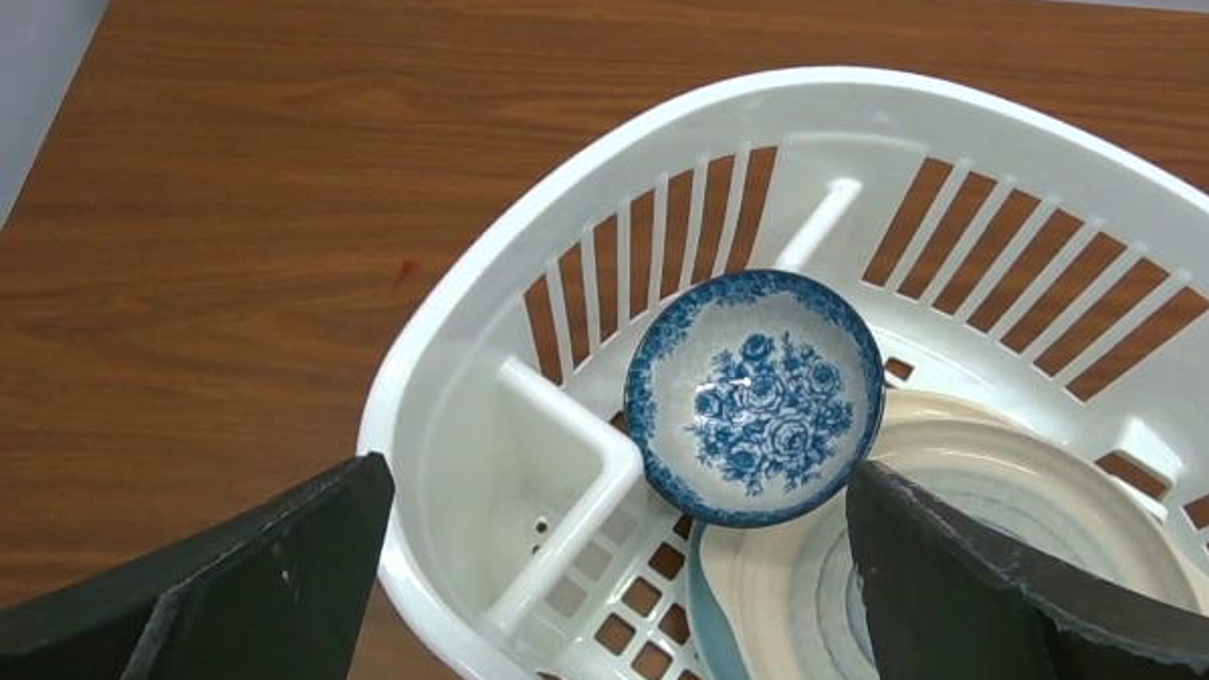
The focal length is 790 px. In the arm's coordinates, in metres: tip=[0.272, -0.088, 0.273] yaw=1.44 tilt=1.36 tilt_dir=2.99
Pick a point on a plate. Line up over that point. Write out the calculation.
Plate: pixel (755, 376)
Where the gripper would land: (594, 668)
Gap right in the picture ≈ 0.076 m
Gap up in the picture ≈ 0.133 m
Picture right, in the arm's axes = (cos(yaw), sin(yaw)) = (cos(1.44), sin(1.44)) = (0.130, 0.991)
Picture up, in the arm's axes = (-sin(yaw), cos(yaw)) = (-0.991, 0.130)
Move = gap right * picture right + gap up * picture up = 0.076 * (0.130, 0.991) + 0.133 * (-0.991, 0.130) = (-0.122, 0.093) m
Goal = tip + move = (0.272, -0.088) + (-0.122, 0.093) = (0.150, 0.005) m
Length of the move = sqrt((-0.122)^2 + 0.093^2) = 0.153 m
Lined up to begin with (within 0.02 m)? 0.153 >= 0.02, so no
